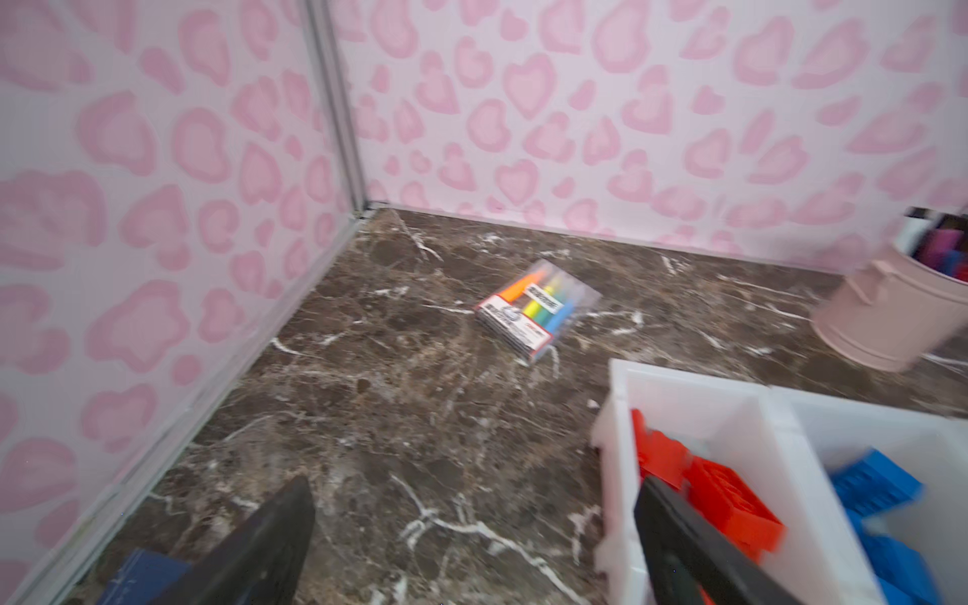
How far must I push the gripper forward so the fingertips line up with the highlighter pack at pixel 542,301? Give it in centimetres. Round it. 32 centimetres
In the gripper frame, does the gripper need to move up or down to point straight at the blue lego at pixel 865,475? down
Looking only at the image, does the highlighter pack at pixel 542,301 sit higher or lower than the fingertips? higher
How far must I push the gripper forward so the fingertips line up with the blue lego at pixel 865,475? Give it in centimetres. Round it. 11 centimetres
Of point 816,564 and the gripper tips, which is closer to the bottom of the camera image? point 816,564
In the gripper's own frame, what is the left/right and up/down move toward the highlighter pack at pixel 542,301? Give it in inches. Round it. right by 4 inches, then down by 4 inches
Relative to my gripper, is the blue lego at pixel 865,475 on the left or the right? right
